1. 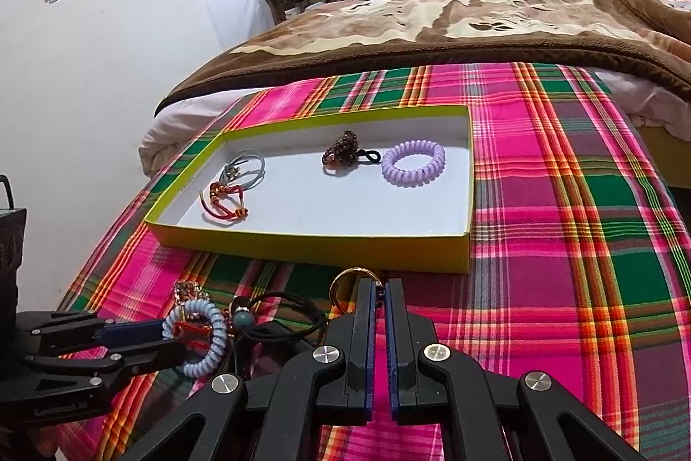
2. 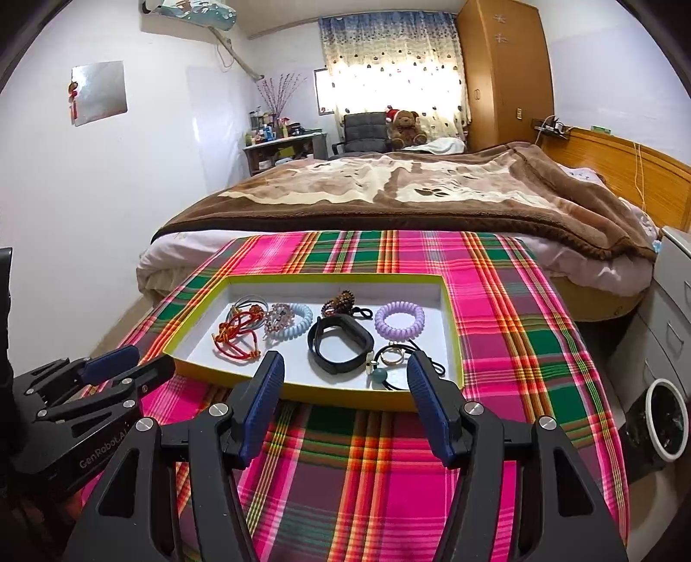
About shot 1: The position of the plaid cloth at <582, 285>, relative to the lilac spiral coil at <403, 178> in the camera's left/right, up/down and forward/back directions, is 9.8 centimetres right, 6.7 centimetres down and 9.2 centimetres back.
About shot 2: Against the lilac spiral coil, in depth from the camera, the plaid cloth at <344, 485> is closer.
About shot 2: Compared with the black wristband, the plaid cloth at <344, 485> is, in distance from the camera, closer.
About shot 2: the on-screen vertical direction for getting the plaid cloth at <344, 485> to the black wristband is up
